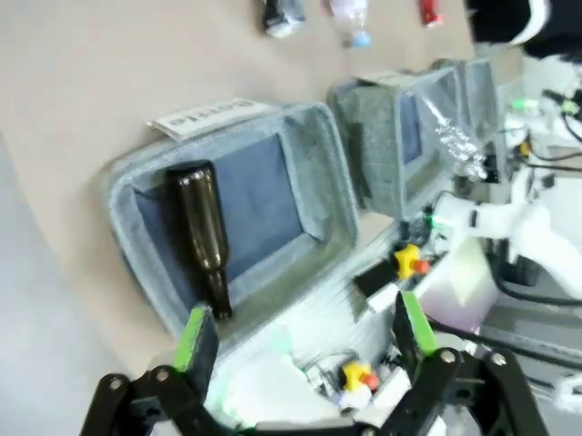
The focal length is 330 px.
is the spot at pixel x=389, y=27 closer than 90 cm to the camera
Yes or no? yes
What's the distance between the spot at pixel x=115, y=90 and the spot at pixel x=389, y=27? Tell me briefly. Close to 53.7 cm.
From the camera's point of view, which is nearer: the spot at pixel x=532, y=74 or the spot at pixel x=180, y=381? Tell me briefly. The spot at pixel x=180, y=381 is nearer.
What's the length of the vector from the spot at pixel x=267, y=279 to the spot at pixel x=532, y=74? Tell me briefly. I'd say 301.2 cm.
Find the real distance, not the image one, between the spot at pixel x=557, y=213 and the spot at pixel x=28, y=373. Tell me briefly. Close to 351.3 cm.
